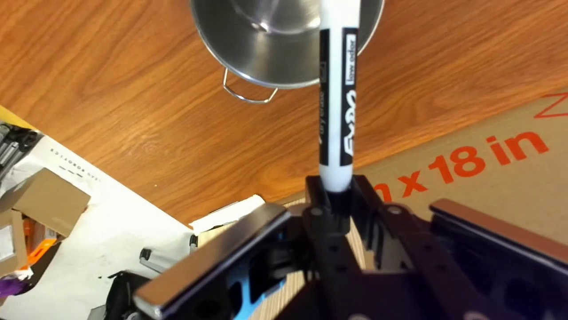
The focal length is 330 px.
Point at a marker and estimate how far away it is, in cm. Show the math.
Pixel: (332, 169)
Endpoints: (319, 96), (355, 96)
Apparent size = 355 − 319 = 36 px
True size ≈ 1.6 cm
Depth = focal length × true size ÷ apparent size = 330 × 1.6 ÷ 36 = 14.7 cm
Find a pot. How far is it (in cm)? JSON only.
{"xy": [259, 34], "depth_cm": 22.1}
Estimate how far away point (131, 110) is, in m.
0.295
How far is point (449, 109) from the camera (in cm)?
27.4
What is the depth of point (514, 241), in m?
0.103
